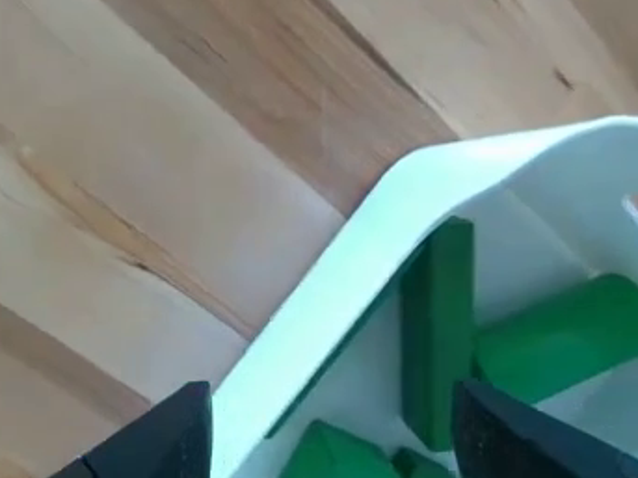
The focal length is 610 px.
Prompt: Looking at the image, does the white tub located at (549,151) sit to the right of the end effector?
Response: yes

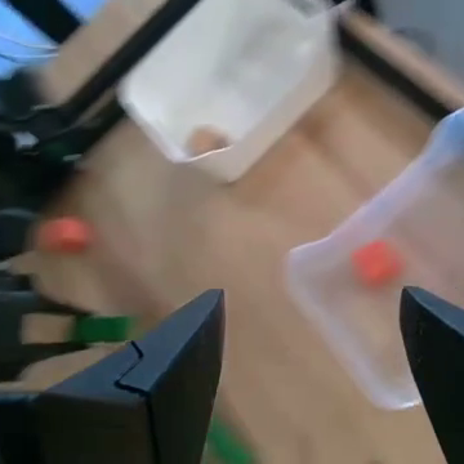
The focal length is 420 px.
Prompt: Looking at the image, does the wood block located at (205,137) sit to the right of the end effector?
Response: no

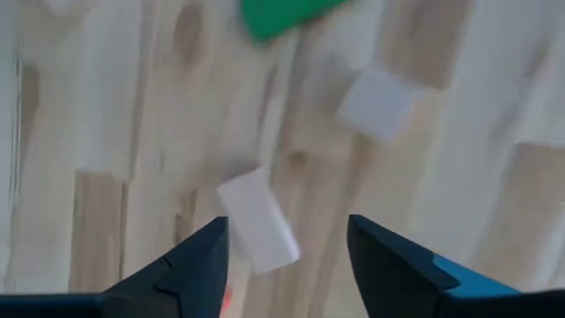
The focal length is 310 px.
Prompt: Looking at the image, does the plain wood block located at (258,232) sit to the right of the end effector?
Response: no

